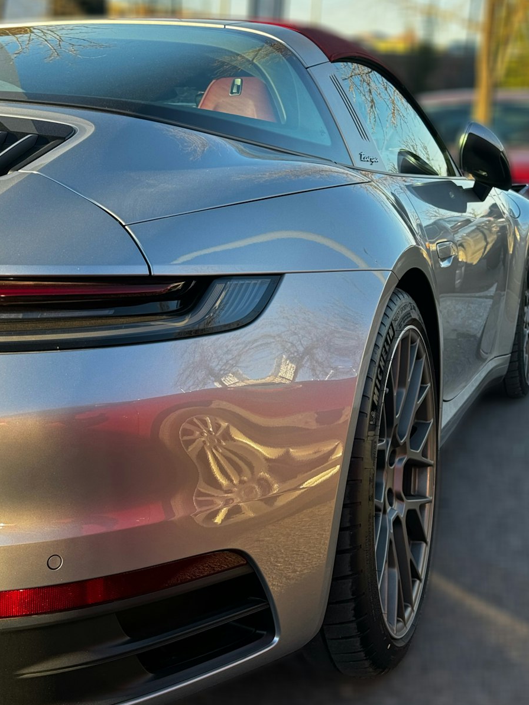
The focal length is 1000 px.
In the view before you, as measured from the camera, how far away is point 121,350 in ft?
5.29

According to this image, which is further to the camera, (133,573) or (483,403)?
(483,403)

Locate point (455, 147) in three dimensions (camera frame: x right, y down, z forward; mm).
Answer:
(1868, -2007, 9716)

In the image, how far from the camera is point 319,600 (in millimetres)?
1926

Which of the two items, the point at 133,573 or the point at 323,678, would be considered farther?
the point at 323,678

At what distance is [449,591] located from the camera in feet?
8.80

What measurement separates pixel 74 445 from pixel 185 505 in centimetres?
23

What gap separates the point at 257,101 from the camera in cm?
257

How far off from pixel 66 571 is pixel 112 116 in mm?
982

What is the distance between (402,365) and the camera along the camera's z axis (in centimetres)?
237

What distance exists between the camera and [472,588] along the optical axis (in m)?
2.69

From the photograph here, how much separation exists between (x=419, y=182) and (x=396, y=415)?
0.85 m

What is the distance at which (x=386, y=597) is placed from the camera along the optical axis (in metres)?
2.24

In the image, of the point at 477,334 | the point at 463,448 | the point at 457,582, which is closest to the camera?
the point at 457,582

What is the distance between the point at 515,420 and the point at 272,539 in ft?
8.73

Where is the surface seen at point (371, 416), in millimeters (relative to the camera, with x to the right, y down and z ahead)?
(217, 130, 2027)

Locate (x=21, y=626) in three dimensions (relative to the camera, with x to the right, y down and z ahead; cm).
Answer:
(-39, 44, 160)

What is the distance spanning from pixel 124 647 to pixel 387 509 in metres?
0.82

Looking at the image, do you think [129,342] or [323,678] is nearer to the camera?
[129,342]

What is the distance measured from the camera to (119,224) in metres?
1.68

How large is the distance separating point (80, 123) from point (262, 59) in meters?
0.88

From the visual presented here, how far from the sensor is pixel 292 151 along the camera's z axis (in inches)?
94.7

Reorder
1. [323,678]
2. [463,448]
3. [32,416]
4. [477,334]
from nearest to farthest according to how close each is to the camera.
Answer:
[32,416]
[323,678]
[477,334]
[463,448]
